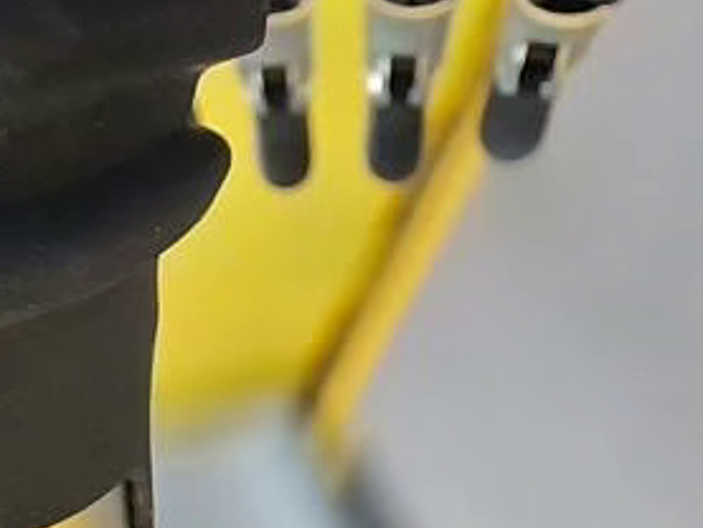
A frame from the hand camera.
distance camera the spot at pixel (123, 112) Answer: 0.063 m from the camera.
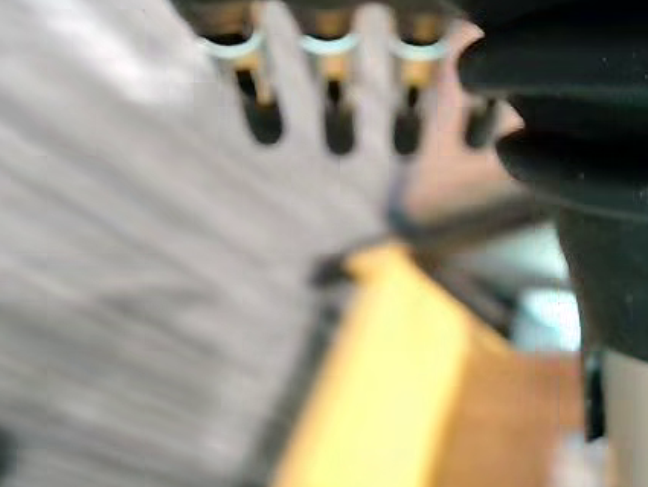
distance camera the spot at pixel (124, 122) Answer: 0.563 m from the camera.
